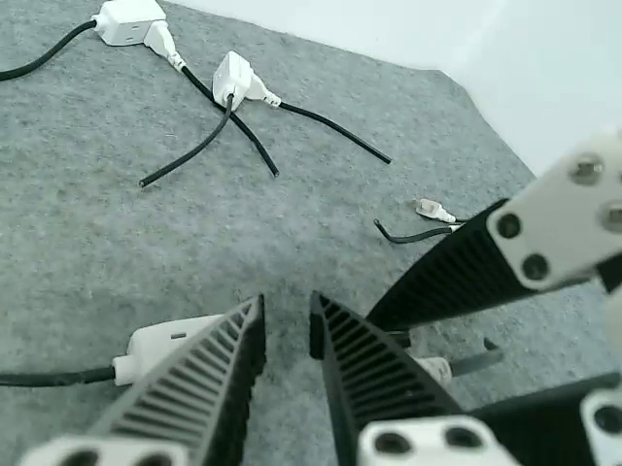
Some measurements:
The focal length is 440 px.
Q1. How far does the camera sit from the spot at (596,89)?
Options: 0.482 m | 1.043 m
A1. 0.482 m

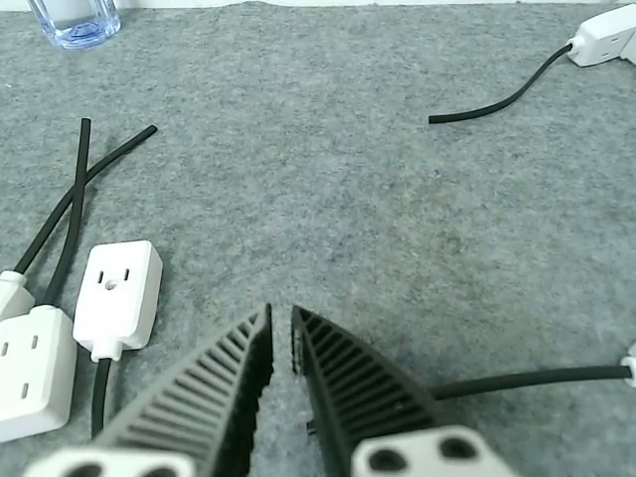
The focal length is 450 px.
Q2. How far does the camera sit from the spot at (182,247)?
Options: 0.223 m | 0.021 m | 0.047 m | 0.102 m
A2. 0.223 m

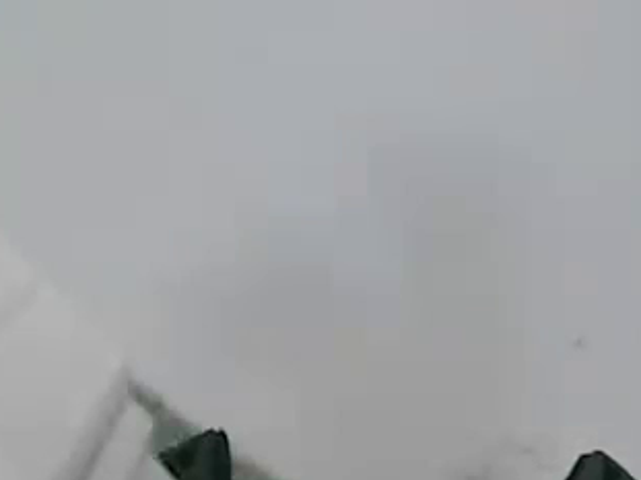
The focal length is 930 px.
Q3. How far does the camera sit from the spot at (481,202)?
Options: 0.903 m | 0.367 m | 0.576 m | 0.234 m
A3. 0.367 m

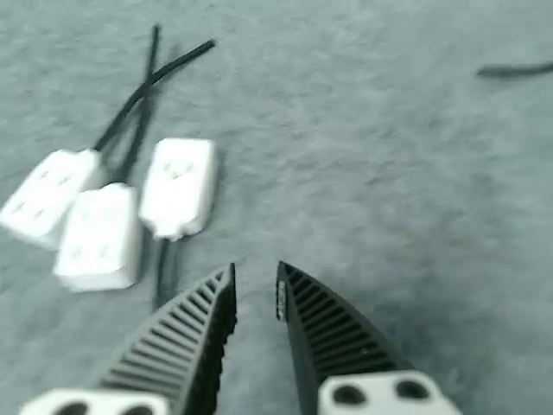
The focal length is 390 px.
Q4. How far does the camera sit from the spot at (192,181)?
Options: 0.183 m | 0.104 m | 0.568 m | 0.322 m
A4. 0.183 m

